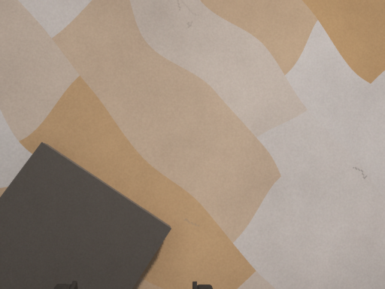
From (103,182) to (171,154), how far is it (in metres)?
0.025

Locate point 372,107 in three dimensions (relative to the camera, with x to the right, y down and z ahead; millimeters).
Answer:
(70, -14, 137)

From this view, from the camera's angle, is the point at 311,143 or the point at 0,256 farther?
the point at 311,143

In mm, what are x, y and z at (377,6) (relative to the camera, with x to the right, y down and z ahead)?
(74, -55, 142)

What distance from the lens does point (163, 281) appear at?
0.121 metres

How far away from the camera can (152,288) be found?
0.120 metres

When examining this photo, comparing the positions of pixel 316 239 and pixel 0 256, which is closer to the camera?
pixel 0 256

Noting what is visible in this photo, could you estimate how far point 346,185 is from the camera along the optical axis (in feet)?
0.437

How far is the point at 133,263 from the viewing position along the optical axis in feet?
0.372

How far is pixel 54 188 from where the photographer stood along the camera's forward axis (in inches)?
4.42

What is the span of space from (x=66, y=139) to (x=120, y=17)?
4.7cm

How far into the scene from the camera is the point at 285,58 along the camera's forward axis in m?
0.135

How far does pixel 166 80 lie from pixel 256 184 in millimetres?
50

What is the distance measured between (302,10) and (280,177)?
6.5 centimetres

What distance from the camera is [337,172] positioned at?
0.133 meters

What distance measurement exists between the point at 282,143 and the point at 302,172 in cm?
1.3

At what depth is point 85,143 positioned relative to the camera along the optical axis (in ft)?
0.399

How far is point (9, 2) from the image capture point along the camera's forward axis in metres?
0.123

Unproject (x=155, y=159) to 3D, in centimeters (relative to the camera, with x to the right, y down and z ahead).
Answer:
(-1.3, 0.5, 12.4)

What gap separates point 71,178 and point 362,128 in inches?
4.23
